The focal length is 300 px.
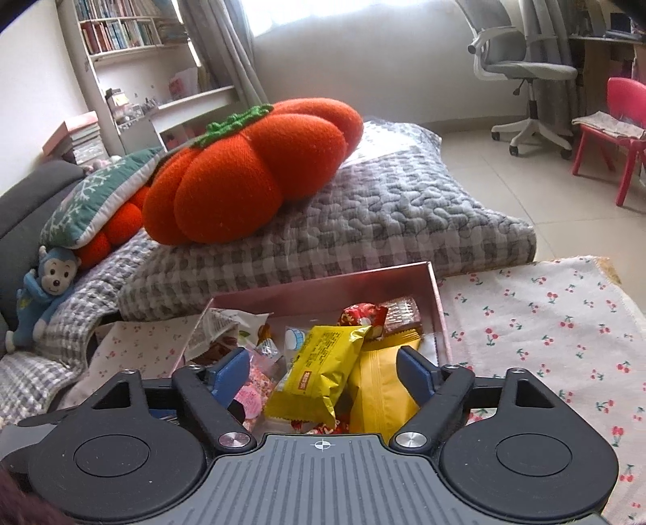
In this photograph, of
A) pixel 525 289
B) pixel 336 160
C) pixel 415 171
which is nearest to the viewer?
pixel 525 289

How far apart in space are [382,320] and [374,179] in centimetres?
23.0

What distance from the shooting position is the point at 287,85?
1.781m

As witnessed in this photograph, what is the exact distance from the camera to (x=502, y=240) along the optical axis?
0.981 ft

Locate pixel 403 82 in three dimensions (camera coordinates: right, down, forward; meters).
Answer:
(0.541, -1.330, 1.671)

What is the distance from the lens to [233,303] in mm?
348

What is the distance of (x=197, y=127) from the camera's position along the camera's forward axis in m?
1.625

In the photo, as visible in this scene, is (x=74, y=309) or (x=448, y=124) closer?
(x=74, y=309)

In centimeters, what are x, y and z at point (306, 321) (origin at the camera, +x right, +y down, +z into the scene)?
(-1.9, 4.7, 32.9)

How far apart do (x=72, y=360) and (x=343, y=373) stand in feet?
1.632

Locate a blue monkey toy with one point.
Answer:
(38, 295)

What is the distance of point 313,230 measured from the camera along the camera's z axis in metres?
0.363

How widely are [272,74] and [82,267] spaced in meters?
1.839

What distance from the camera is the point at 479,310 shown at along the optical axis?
0.268m

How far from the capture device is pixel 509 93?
1.520m

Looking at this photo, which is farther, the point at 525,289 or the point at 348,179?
the point at 348,179

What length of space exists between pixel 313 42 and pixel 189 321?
6.666 feet

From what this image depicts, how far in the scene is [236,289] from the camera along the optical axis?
38.7cm
